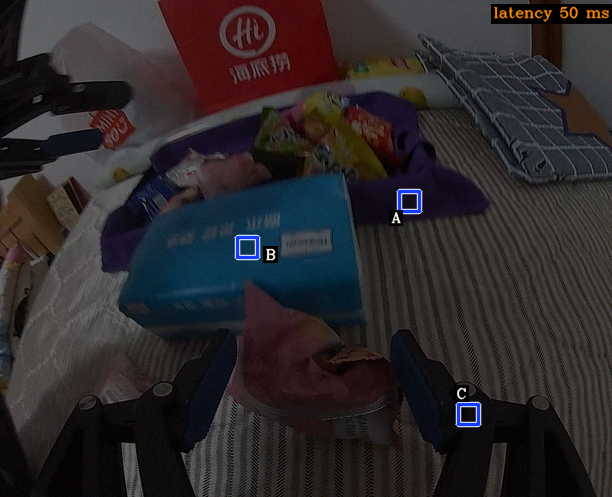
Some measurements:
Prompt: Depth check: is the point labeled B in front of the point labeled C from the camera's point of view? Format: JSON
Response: {"answer": false}

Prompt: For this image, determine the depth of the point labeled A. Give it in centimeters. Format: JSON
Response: {"answer_cm": 19.8}

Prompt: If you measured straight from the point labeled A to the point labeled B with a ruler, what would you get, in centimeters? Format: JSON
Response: {"answer_cm": 12.6}

